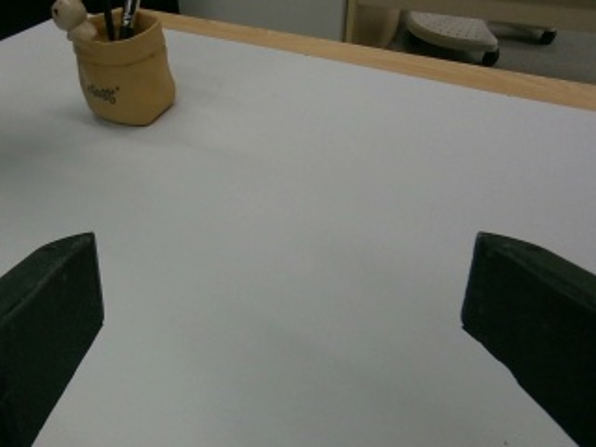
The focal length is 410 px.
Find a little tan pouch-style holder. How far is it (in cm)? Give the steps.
Pixel: (125, 79)
Opposite edges: (81, 76), (167, 61)
Size in pixels = √((167 − 81)² + (76 − 61)²) = 87 px
Real size ≈ 7.5 cm
Distance from the camera = focal length × real size ÷ size in pixels = 410 × 7.5 ÷ 87 = 35.3 cm
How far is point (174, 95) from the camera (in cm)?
38.1
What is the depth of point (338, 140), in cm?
32.8
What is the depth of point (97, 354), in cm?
21.0
